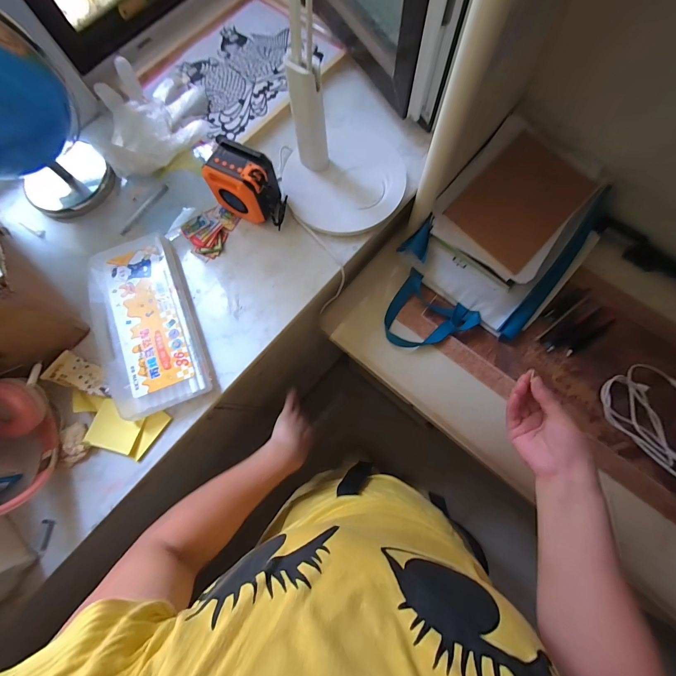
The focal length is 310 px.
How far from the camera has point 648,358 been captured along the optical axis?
27.91 inches

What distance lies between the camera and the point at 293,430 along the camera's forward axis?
51.1 cm

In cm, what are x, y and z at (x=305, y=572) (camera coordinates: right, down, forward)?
(-2.5, 17.9, 23.8)

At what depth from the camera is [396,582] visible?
0.789ft

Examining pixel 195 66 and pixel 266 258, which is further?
pixel 195 66

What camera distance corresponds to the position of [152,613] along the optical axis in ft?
0.753

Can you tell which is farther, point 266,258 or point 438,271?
point 438,271

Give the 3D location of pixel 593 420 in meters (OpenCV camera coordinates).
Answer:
(0.479, 0.156, 0.584)

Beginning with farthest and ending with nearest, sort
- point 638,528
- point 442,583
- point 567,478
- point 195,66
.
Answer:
1. point 195,66
2. point 638,528
3. point 567,478
4. point 442,583

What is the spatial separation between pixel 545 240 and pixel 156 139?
76.1cm

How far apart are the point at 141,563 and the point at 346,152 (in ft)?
2.189

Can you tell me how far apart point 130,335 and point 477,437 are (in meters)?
0.629

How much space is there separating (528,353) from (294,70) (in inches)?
24.60

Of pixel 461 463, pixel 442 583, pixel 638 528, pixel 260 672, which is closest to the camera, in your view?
pixel 260 672

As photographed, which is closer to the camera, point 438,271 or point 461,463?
point 438,271

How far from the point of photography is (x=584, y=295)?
2.124 ft

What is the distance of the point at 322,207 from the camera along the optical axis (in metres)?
0.548

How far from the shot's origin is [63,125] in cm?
47.9

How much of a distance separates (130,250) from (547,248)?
2.466 ft

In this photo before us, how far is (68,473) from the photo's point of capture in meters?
0.457

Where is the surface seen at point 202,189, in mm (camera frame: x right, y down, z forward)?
(-257, -283, 592)

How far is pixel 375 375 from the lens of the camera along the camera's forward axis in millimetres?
642

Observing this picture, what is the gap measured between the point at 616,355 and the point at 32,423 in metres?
1.001
